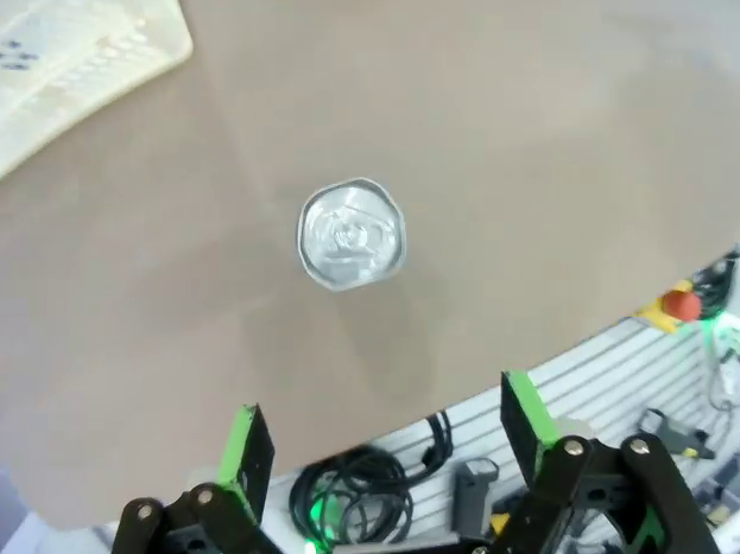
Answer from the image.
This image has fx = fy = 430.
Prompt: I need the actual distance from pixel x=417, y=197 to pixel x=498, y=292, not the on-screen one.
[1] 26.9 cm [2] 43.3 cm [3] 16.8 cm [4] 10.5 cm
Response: [4] 10.5 cm

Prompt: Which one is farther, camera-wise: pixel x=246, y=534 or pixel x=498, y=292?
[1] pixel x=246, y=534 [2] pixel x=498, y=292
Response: [2] pixel x=498, y=292

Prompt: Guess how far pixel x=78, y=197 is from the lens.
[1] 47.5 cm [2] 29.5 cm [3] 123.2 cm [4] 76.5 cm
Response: [2] 29.5 cm

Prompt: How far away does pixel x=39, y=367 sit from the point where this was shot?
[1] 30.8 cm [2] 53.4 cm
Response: [1] 30.8 cm

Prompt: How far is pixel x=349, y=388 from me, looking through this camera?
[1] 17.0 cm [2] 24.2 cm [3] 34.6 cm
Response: [3] 34.6 cm

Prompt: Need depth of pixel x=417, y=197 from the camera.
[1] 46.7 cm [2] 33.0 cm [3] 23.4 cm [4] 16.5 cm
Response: [2] 33.0 cm

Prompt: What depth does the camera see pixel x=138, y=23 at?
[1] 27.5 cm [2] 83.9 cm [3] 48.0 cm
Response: [1] 27.5 cm

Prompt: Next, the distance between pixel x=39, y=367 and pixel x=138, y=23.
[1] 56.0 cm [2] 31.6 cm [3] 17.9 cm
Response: [2] 31.6 cm

